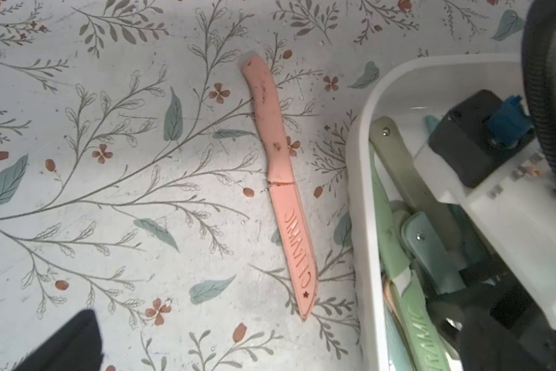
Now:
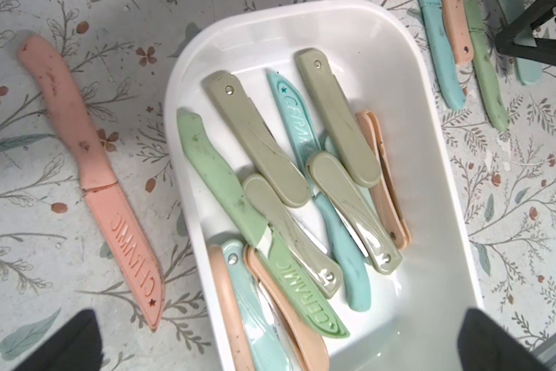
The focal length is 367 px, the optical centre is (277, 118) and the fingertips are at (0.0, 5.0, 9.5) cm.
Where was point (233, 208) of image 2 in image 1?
[382, 234]
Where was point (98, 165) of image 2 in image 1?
[283, 164]
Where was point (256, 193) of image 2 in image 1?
[406, 227]
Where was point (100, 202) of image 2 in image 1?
[279, 195]
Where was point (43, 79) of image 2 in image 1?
[257, 89]
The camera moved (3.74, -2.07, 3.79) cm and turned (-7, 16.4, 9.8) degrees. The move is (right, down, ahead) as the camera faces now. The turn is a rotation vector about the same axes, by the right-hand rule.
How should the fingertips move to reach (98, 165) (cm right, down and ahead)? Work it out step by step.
Match in image 1: (283, 164)
Lens distortion: small
Corrected for the turn = (283, 164) rotated by (7, -16.4, -9.8) degrees = (180, 127)
Parallax in x = 180 - 98 = 82 px
Pixels from centre = 180 - 277 = -97 px
Depth = (focal length × move right - pixels from centre × move ahead) / parallax = (367 × 3.74 - (-97) × 3.79) / 82 = (1372.58 - (-367.63)) / 82 = 1740.21 / 82 = 21.2 cm
Right of the camera ≈ -10.3 cm
Down from the camera ≈ 2.5 cm
Offset = (right, down, depth) - fingertips = (-10.3, 2.5, 21.2) - (0.0, 5.0, 9.5) = (-10.3, -2.5, 11.7) cm
Is that point where the fingertips would close? no
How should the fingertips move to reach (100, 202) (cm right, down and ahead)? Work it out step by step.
Match in image 1: (279, 195)
Lens distortion: small
Corrected for the turn = (279, 195) rotated by (7, -16.4, -9.8) degrees = (182, 159)
Parallax in x = 182 - 100 = 82 px
Pixels from centre = 182 - 277 = -95 px
Depth = (focal length × move right - pixels from centre × move ahead) / parallax = (367 × 3.74 - (-95) × 3.79) / 82 = (1372.58 - (-360.05)) / 82 = 1732.63 / 82 = 21.1 cm
Right of the camera ≈ -10.2 cm
Down from the camera ≈ 4.6 cm
Offset = (right, down, depth) - fingertips = (-10.2, 4.6, 21.1) - (0.0, 5.0, 9.5) = (-10.2, -0.4, 11.6) cm
Is that point where the fingertips would close? no
